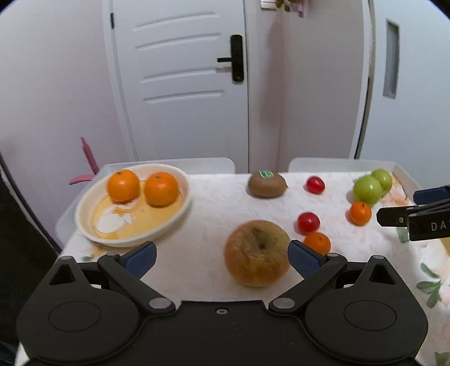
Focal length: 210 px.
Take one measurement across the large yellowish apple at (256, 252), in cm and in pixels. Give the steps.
Physical span ~ 6.6 cm
Opposite edges: (256, 287), (257, 220)
Span in pixels = sqrt((257 - 256)**2 + (287 - 220)**2) = 67 px
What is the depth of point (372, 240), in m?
0.243
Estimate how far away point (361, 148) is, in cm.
41.4
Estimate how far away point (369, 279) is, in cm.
6.6
